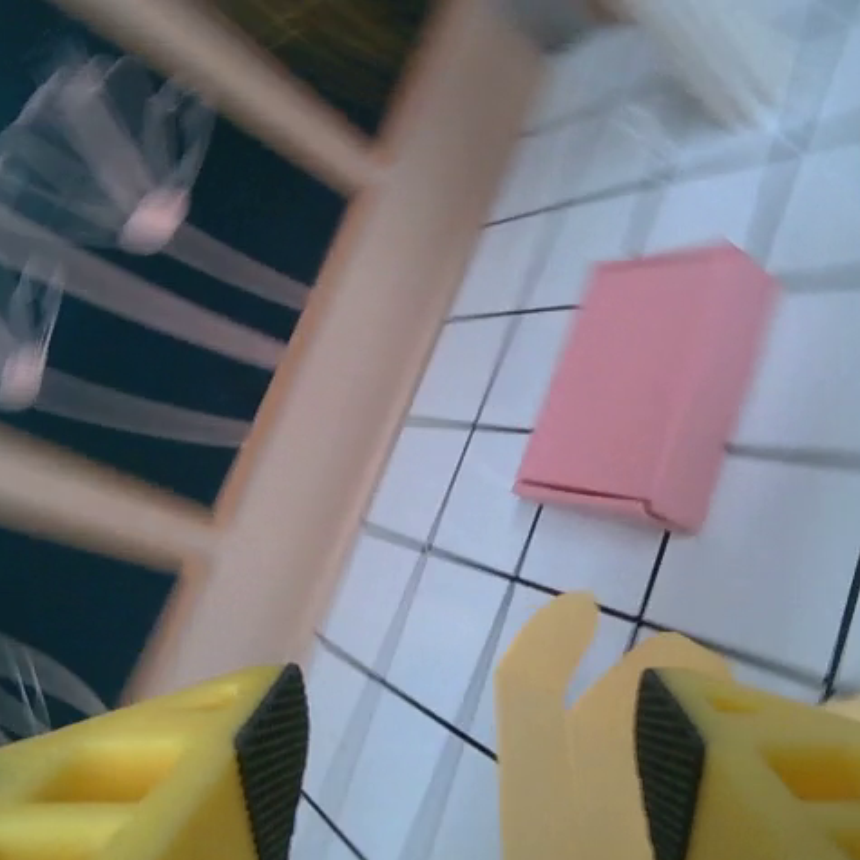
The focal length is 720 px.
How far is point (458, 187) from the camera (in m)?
0.691
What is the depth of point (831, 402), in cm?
34.5
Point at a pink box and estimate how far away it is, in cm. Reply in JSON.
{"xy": [650, 381], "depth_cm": 38.1}
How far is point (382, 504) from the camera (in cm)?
60.4
